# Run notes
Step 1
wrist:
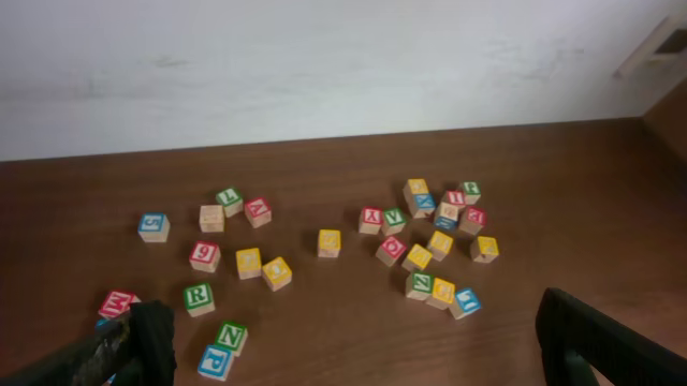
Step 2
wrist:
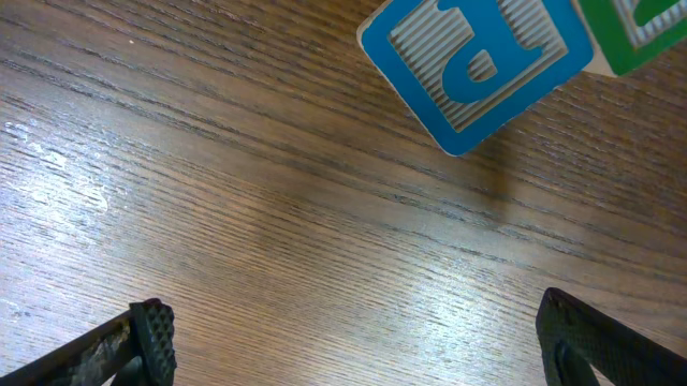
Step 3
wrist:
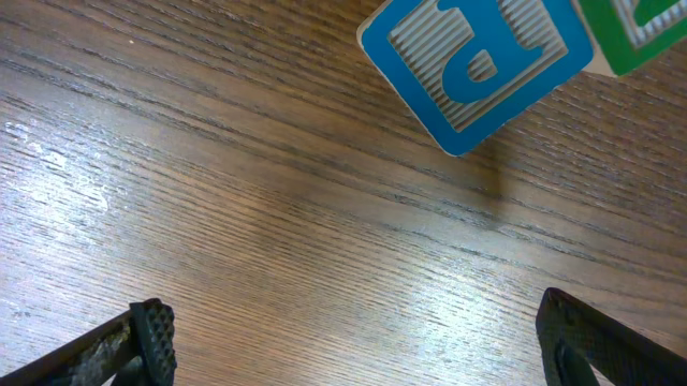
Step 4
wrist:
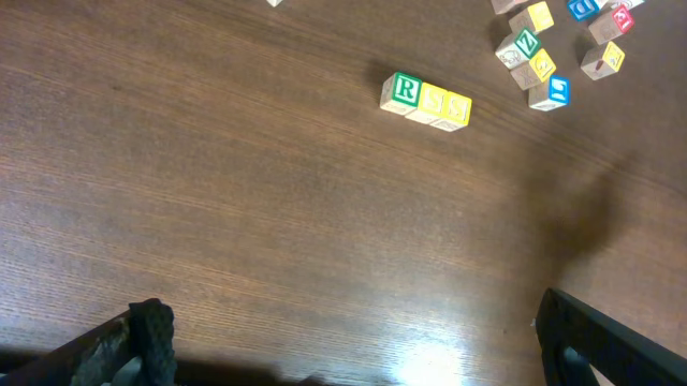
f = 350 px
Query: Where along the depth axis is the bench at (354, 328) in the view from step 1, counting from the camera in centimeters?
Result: Roughly 47.6 cm.
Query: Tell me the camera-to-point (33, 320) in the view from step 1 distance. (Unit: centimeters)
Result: 42.1 cm, roughly.
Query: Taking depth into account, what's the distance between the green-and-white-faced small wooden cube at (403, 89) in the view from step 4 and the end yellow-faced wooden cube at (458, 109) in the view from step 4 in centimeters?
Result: Looks like 6.6 cm.
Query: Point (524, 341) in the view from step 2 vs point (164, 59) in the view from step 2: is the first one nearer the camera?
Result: No
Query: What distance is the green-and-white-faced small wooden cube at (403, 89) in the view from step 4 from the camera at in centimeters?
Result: Maybe 34.8 cm.
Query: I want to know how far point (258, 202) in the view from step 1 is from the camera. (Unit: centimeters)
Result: Looks like 53.5 cm.
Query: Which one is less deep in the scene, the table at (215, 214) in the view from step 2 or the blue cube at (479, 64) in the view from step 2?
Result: That would be the blue cube.
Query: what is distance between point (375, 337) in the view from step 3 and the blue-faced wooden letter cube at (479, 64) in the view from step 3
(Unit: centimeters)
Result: ~10.6 cm
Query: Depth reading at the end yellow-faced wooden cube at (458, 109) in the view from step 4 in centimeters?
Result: 36.6 cm or so.
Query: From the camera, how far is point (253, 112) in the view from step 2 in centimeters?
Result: I'd say 9.5 cm.
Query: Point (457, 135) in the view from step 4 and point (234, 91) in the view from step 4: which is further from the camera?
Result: Point (457, 135) in the view from step 4, by depth.
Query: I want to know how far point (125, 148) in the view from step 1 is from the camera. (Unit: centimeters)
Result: Approximately 58.3 cm.
